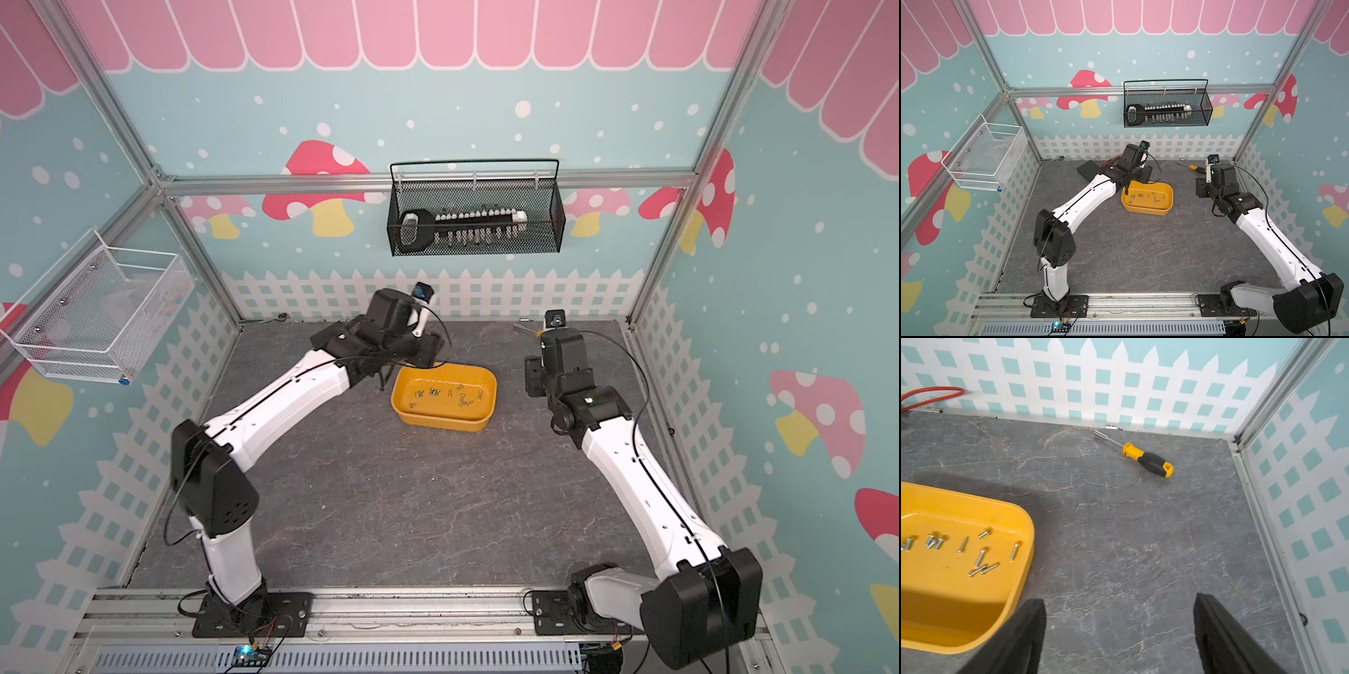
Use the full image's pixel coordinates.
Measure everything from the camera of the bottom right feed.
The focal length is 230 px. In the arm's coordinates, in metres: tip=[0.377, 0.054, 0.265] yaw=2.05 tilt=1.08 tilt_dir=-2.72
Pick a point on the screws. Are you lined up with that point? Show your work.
Screws: at (963, 544)
Spot straight below the gripper: (1098, 643)
Gap right in the image ≈ -0.212 m
Gap up in the image ≈ 0.114 m
Image right, in the arm's axes = (cos(yaw), sin(yaw)) = (cos(2.05), sin(2.05)) = (-0.461, 0.887)
Image up, in the arm's axes = (-sin(yaw), cos(yaw)) = (-0.887, -0.461)
Move = gap right · image right + gap up · image up = -0.212 · (-0.461, 0.887) + 0.114 · (-0.887, -0.461) = (-0.003, -0.241) m
New position = tip + move = (0.377, 0.054) + (-0.003, -0.241) = (0.374, -0.187) m
Distance to move = √((-0.003)² + (-0.241)²) = 0.241 m
Lined up (within 0.02 m)? 0.241 ≥ 0.02, so no
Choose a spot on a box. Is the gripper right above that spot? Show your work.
Box: at (905, 606)
Spot straight below the gripper: (1098, 643)
Gap right in the image ≈ -0.254 m
Gap up in the image ≈ 0.032 m
Image right, in the arm's axes = (cos(yaw), sin(yaw)) = (cos(2.05), sin(2.05)) = (-0.461, 0.887)
Image up, in the arm's axes = (-sin(yaw), cos(yaw)) = (-0.887, -0.461)
Move = gap right · image right + gap up · image up = -0.254 · (-0.461, 0.887) + 0.032 · (-0.887, -0.461) = (0.089, -0.240) m
New position = tip + move = (0.377, 0.054) + (0.089, -0.240) = (0.466, -0.186) m
Distance to move = √(0.089² + (-0.240)²) = 0.256 m
Lined up (within 0.02 m)? 0.256 ≥ 0.02, so no
